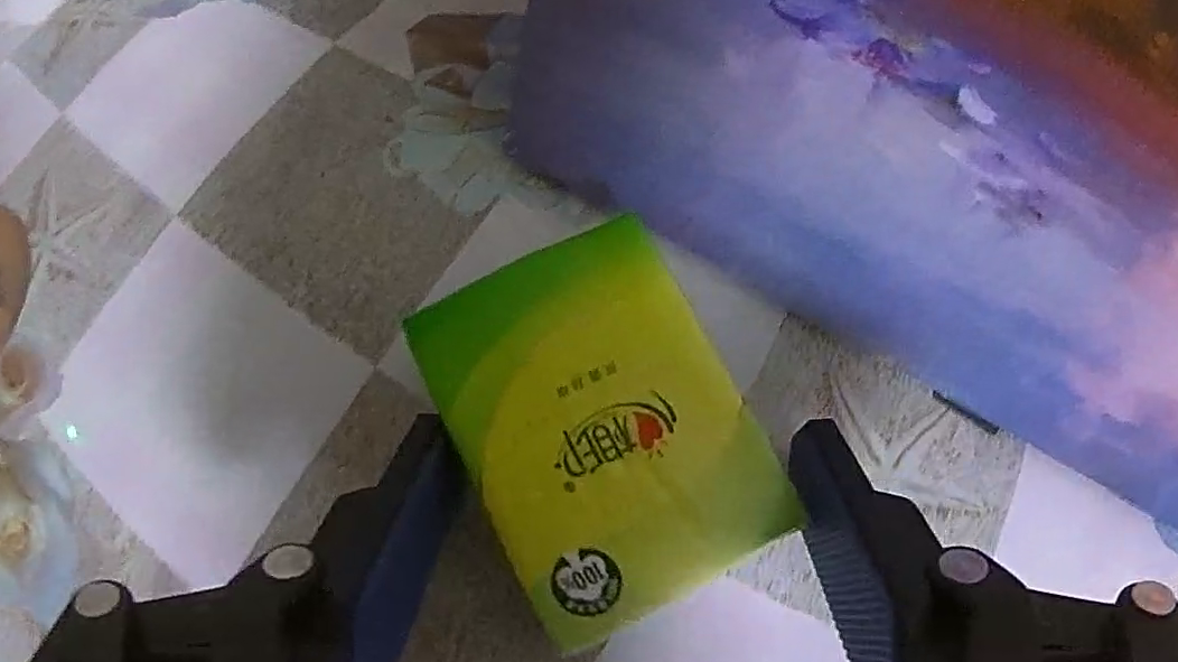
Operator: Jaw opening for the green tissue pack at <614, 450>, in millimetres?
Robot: Approx. 44 mm
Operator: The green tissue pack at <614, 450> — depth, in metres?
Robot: Approx. 0.104 m
